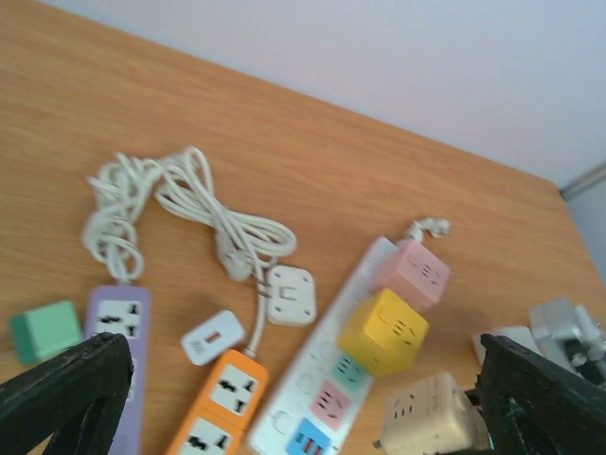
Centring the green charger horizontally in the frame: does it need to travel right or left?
right
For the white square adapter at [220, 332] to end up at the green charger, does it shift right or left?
left
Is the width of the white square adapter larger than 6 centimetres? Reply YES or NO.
NO
